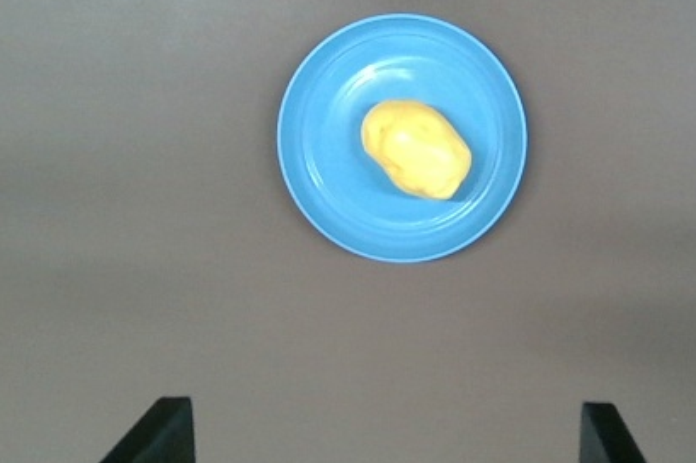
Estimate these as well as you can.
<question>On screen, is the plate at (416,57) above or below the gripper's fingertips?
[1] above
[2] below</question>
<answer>[1] above</answer>
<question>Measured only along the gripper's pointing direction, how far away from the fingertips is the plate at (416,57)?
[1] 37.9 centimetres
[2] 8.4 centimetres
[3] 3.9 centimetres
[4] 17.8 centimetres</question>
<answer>[1] 37.9 centimetres</answer>
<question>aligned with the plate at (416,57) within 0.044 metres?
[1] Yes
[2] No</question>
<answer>[2] No</answer>
